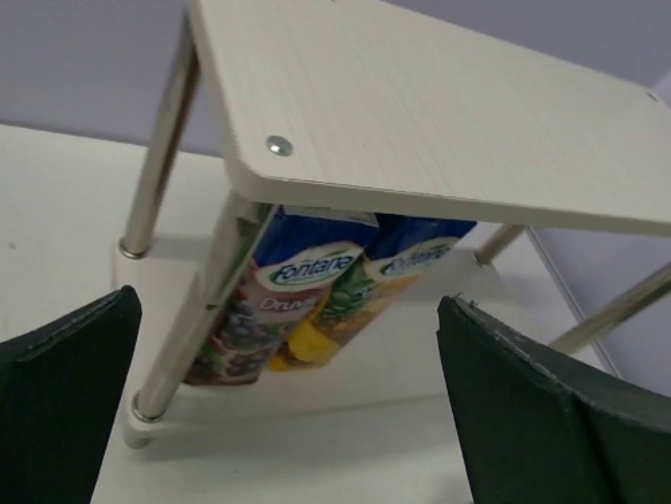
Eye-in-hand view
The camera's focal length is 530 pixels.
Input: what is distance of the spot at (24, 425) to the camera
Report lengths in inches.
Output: Somewhere near 4 in.
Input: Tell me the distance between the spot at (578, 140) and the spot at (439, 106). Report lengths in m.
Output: Roughly 0.13 m.
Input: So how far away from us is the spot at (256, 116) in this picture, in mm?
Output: It's about 233 mm away.
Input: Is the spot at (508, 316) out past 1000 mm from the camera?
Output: No.
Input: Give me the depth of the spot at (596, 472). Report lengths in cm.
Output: It's 7 cm away.
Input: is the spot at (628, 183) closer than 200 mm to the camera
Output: No.
